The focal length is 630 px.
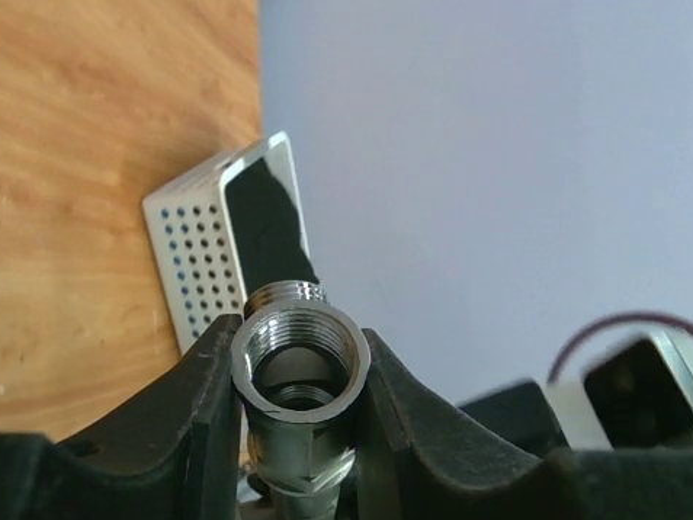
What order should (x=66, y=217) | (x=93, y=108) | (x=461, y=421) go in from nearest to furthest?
(x=461, y=421) → (x=66, y=217) → (x=93, y=108)

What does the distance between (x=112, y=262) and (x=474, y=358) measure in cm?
52.1

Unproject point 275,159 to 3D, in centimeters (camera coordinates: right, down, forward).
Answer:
(-8.0, -11.1, 69.0)

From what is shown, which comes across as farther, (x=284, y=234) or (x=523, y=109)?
(x=523, y=109)

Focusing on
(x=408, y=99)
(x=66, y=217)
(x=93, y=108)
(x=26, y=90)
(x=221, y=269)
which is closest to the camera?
(x=26, y=90)

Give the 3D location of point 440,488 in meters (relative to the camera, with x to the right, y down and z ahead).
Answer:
(0.008, 0.020, 0.055)

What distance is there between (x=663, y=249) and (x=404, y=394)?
80.8 centimetres

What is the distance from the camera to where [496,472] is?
72 mm

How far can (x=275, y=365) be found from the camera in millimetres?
135

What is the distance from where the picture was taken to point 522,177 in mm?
852

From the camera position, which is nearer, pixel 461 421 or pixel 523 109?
pixel 461 421

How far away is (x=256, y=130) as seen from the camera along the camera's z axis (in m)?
0.839

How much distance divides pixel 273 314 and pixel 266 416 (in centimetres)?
2.4

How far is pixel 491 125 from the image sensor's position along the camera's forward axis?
2.839ft

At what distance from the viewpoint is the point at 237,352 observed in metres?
0.119

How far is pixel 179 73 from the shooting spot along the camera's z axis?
632 millimetres

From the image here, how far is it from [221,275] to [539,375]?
480 mm

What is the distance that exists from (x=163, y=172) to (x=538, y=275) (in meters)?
0.504

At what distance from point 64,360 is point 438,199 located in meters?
0.570

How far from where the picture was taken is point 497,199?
0.858 meters

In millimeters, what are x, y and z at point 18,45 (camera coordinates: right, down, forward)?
(-222, -145, 406)

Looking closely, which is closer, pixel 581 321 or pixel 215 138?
pixel 215 138

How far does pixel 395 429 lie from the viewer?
0.087 m
